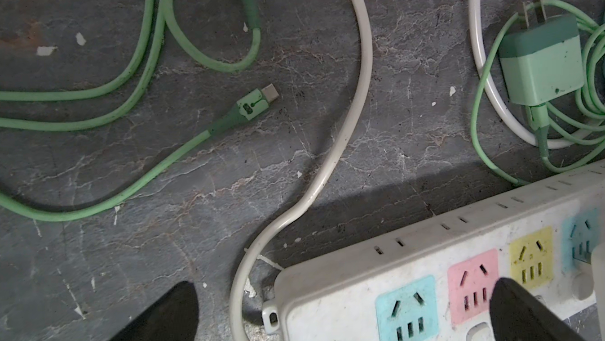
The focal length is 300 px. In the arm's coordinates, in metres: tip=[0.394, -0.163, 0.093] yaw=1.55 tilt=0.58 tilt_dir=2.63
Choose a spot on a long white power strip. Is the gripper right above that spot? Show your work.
Long white power strip: pixel (377, 312)
Where the gripper would land: (300, 231)
Error right in the image ≈ 0.032 m
Error up in the image ≈ -0.029 m
Image right, in the arm's axes = (cos(yaw), sin(yaw)) = (cos(1.55), sin(1.55)) = (0.021, 1.000)
Image up, in the arm's axes = (-sin(yaw), cos(yaw)) = (-1.000, 0.021)
Move = error right × image right + error up × image up = 0.032 × (0.021, 1.000) + (-0.029) × (-1.000, 0.021) = (0.030, 0.031) m
New position = tip + move = (0.394, -0.163) + (0.030, 0.031) = (0.424, -0.132) m
Length of the move = √(0.030² + 0.031²) = 0.043 m
Lined up (within 0.02 m)? 0.043 ≥ 0.02, so no
